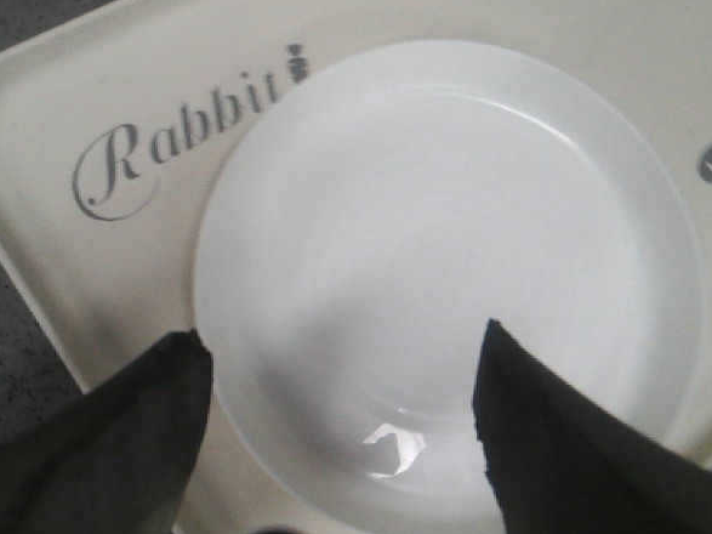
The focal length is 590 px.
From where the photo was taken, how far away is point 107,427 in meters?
0.08

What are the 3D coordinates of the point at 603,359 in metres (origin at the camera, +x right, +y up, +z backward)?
(0.093, -0.035, -0.229)

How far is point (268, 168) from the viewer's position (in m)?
0.21

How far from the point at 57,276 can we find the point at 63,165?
3.9cm

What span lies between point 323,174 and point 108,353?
0.10 metres

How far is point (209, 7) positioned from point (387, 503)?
0.624 feet

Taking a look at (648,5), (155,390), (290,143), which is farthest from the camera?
(648,5)

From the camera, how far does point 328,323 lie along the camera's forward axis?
211 mm

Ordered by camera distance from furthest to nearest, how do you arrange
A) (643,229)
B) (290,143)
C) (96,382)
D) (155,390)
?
(643,229) → (290,143) → (96,382) → (155,390)

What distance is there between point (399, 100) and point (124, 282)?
12.2 centimetres

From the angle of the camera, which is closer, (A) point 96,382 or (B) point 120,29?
(A) point 96,382

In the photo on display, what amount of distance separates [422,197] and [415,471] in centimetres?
9.8

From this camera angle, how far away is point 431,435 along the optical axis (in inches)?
8.28

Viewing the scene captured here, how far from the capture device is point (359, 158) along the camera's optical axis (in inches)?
8.81

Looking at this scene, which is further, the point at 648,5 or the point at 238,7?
the point at 648,5

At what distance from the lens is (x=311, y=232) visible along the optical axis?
21.5 cm

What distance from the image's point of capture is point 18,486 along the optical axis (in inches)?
2.63

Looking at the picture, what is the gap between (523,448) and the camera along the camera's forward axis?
0.10m

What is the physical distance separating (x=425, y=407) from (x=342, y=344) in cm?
3.6

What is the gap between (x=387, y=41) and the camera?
0.24 metres

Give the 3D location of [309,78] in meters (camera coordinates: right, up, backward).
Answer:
(-0.016, 0.066, -0.206)

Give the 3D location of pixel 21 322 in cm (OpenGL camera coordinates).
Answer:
(-11.0, -1.8, -19.5)
